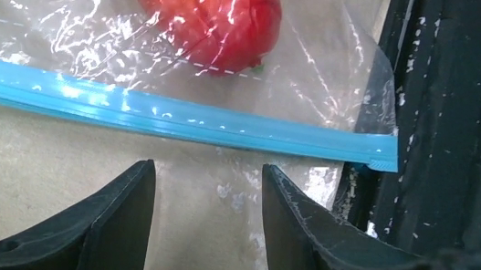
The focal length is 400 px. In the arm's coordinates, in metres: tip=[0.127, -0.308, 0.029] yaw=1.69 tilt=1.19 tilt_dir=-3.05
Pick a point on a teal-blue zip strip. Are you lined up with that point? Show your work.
Teal-blue zip strip: pixel (109, 102)
Spot straight below the gripper: (205, 181)
Gap right in the image ≈ -0.034 m
Gap up in the image ≈ 0.019 m
Image right, in the arm's axes = (cos(yaw), sin(yaw)) = (cos(1.69), sin(1.69)) = (-0.119, 0.993)
Image up, in the arm's axes = (-sin(yaw), cos(yaw)) = (-0.993, -0.119)
Move = gap right × image right + gap up × image up = -0.034 × (-0.119, 0.993) + 0.019 × (-0.993, -0.119) = (-0.015, -0.036) m
Target = tip + move = (0.127, -0.308) + (-0.015, -0.036) = (0.112, -0.344) m
Distance to move = √((-0.015)² + (-0.036)²) = 0.039 m
Lined up (within 0.02 m)? 0.039 ≥ 0.02, so no
